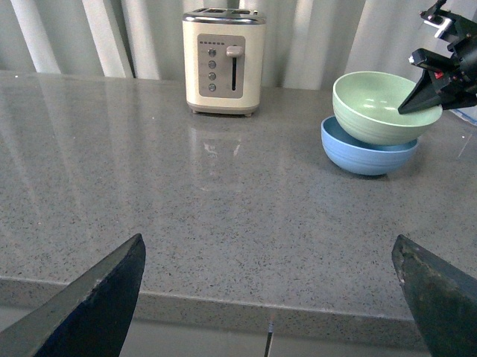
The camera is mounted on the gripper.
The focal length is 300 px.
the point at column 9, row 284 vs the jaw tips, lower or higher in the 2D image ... Lower.
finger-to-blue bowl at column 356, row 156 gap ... 13 in.
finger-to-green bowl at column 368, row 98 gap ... 17 in.
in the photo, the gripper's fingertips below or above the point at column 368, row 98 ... Below.
